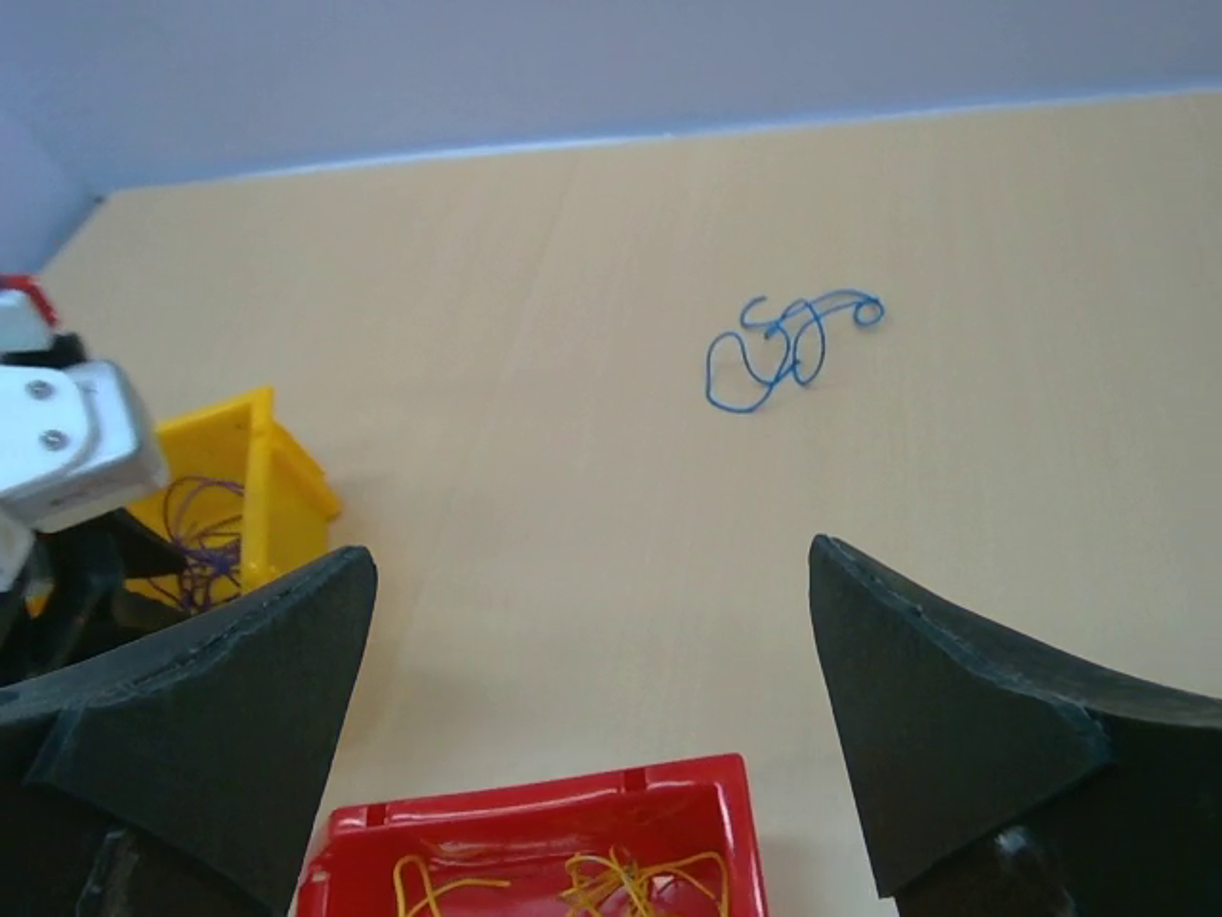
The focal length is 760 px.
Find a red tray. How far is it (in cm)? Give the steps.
Position in the image: (663, 812)
Edge pixels: (323, 835), (755, 835)
Size in the image = 755 - 323 = 432 px
Actual size ≈ 14.4 cm
Distance = focal length * actual size / size in the image = 760 * 14.4 / 432 = 25.3 cm
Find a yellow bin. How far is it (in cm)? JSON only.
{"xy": [231, 440], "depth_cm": 40.5}
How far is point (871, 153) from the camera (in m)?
0.52
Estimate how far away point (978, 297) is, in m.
0.42
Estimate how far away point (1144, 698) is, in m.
0.07
